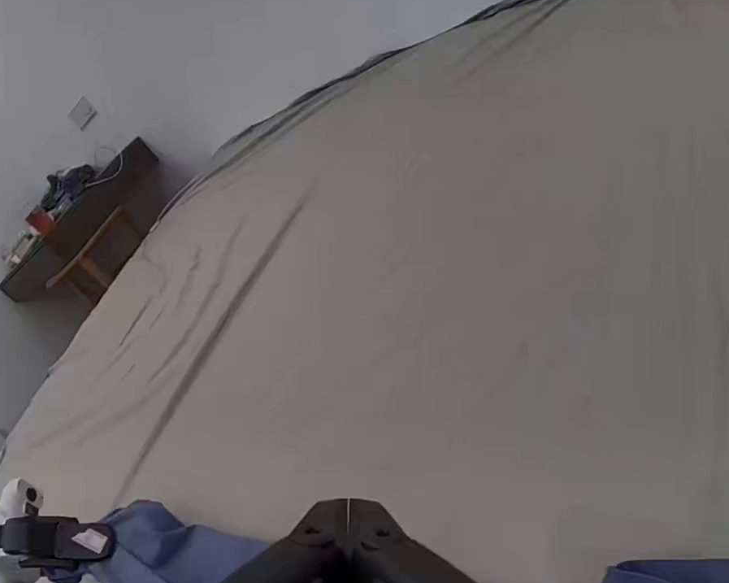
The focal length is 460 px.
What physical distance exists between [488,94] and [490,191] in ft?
0.913

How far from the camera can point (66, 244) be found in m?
1.401

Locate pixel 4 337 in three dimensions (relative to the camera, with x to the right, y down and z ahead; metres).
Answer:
(-1.767, 0.206, 1.813)

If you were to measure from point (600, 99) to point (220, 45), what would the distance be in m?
1.214

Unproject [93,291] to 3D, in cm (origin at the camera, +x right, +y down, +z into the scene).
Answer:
(-106.0, -1.0, 160.9)

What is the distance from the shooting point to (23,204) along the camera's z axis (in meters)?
1.932

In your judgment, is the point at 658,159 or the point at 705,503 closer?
the point at 705,503

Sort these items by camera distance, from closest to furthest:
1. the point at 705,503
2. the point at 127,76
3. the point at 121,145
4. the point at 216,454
the point at 705,503 → the point at 216,454 → the point at 127,76 → the point at 121,145

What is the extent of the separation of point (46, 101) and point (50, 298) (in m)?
0.997

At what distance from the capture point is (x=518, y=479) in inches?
10.66

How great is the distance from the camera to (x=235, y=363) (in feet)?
1.785

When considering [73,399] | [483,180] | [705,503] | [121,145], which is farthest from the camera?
[121,145]

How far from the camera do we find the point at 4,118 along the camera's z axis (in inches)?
68.78

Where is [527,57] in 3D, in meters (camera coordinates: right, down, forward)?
(0.286, -0.411, 0.717)

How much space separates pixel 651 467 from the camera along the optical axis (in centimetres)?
22.6

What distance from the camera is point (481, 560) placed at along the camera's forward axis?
24.5 cm

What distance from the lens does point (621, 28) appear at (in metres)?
0.619

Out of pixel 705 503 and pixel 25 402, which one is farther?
pixel 25 402

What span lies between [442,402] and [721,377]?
20.3 cm

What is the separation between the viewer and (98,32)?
4.328ft

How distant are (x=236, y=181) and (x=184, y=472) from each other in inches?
32.63

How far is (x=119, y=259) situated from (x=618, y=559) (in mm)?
1862
